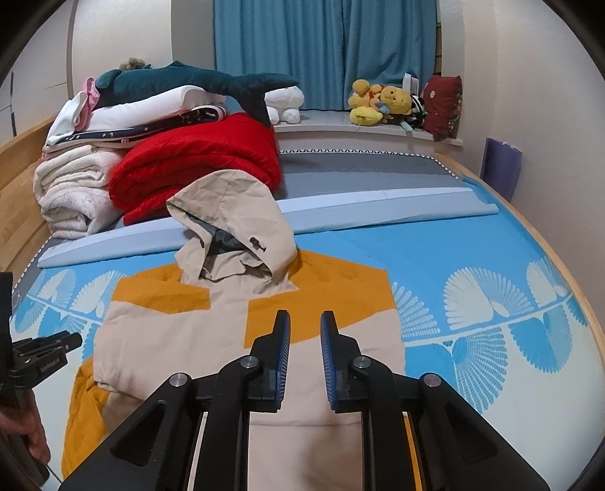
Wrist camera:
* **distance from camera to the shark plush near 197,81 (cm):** 55.9
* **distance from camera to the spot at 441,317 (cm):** 35.8
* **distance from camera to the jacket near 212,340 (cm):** 33.5
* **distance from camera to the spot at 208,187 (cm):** 52.7
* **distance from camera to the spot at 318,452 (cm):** 21.4
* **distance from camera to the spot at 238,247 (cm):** 48.2
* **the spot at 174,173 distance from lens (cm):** 55.5
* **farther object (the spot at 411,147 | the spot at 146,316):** spot at 411,147
